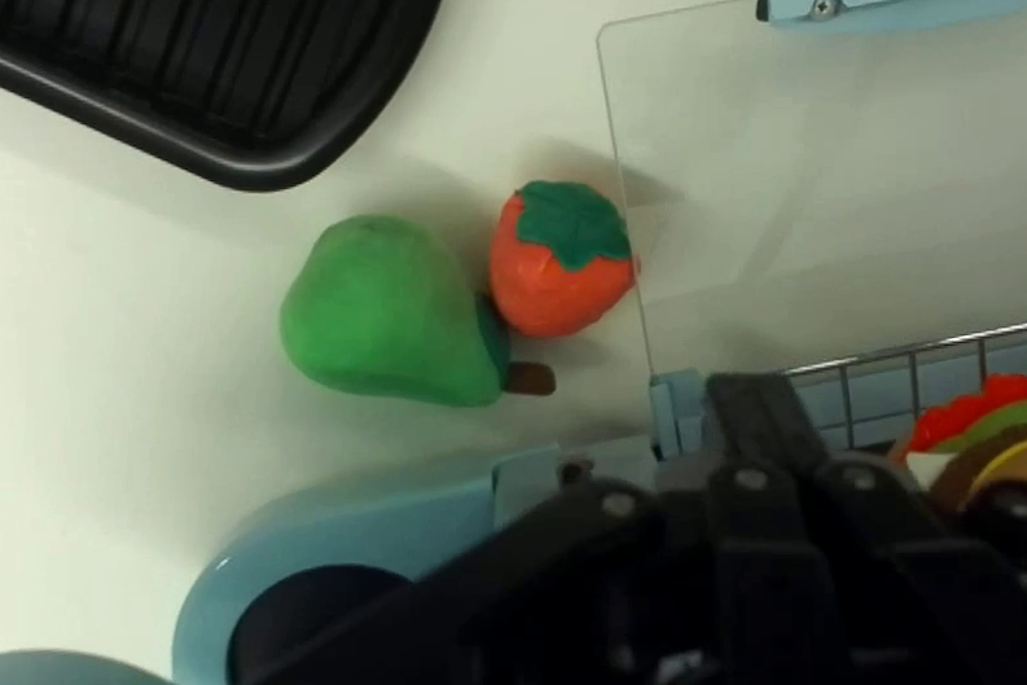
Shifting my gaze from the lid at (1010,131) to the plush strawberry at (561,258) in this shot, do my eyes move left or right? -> left
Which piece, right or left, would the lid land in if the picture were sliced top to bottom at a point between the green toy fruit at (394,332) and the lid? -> right
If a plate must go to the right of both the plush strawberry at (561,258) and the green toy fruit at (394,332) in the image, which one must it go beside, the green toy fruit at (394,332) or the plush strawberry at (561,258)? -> the plush strawberry
